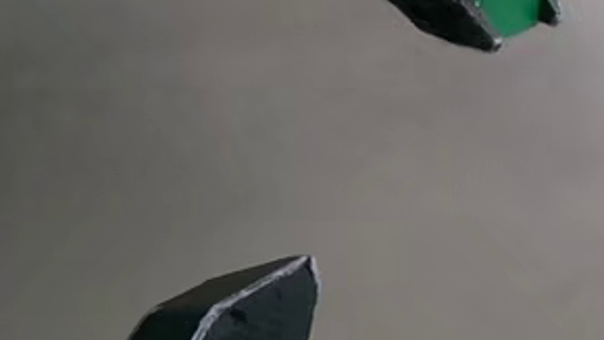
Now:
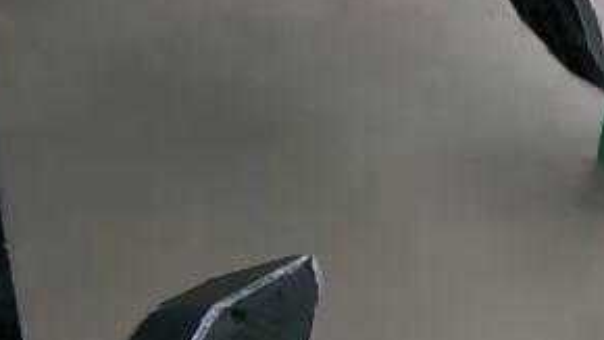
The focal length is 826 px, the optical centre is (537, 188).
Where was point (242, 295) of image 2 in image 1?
on the gripper
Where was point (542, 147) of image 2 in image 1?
[462, 241]
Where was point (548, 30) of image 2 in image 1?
moved
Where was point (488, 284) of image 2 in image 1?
out of view
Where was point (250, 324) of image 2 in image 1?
on the gripper
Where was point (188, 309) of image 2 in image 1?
on the gripper
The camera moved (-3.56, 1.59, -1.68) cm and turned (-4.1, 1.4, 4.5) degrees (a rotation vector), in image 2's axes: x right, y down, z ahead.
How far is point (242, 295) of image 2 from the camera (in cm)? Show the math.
In image 1: it moves with the camera, so can't triangulate
Estimated depth ≈ 8.1 cm
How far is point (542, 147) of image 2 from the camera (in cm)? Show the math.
In image 1: (462, 241)
Lens distortion: small
Without the rotation = (462, 241) rotated by (4.1, -1.4, -4.5) degrees = (444, 188)
Disparity in x = 444 − 542 = -98 px
Pixels from centre = 444 − 537 = -93 px
Depth = (focal length × move right − pixels from centre × move ahead) / disparity = (826 × (-3.56) − (-93) × (-1.68)) / (-98) = (-2940.56 − 156.24) / (-98) = -3096.8 / (-98) = 31.6 cm
